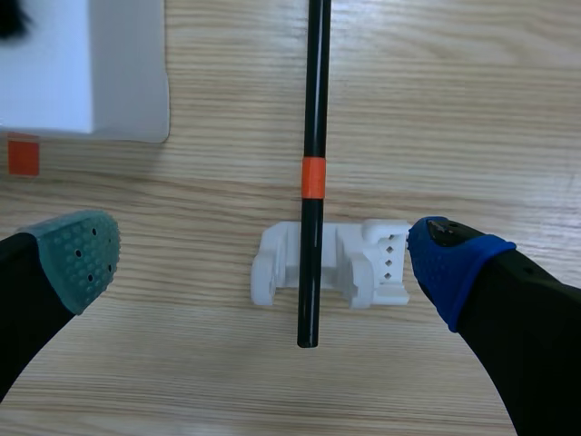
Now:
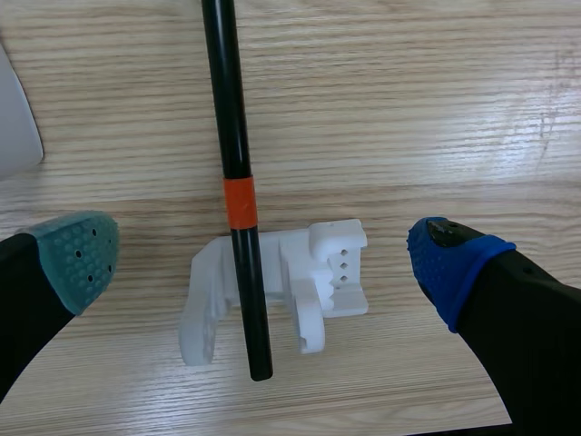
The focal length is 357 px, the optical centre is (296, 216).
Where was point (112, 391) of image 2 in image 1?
[160, 365]
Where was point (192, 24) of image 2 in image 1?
[296, 54]
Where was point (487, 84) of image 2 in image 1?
[517, 118]
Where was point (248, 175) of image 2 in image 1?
[323, 156]
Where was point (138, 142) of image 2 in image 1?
[238, 134]
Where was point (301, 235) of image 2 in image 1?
[356, 226]
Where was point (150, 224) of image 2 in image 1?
[232, 203]
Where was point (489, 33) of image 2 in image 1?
[517, 79]
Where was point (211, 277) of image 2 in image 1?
[278, 245]
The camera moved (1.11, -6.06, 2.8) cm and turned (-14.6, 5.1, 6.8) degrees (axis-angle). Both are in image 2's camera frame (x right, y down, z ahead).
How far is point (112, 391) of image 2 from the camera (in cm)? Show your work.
Same point in image 1: (160, 365)
Lens distortion: small
Without the rotation = (160, 365) rotated by (14.6, -5.1, -6.8) degrees = (147, 286)
Disparity in y = 286 - 391 = -105 px
Pixels from centre = 286 - 216 = 70 px
Depth = (focal length · move down - pixels from centre · move ahead) / disparity = (357 · (-6.06) - 70 · 2.8) / (-105) = (-2163.42 - 196) / (-105) = -2359.42 / (-105) = 22.5 cm
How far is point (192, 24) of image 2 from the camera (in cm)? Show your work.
Same point in image 1: (296, 54)
Lens distortion: small
Without the rotation = (296, 54) rotated by (14.6, -5.1, -6.8) degrees = (233, -71)
Disparity in y = -71 - 24 = -95 px
Pixels from centre = -71 - 216 = -287 px
Depth = (focal length · move down - pixels from centre · move ahead) / disparity = (357 · (-6.06) - (-287) · 2.8) / (-95) = (-2163.42 - (-803.6)) / (-95) = -1359.82 / (-95) = 14.3 cm
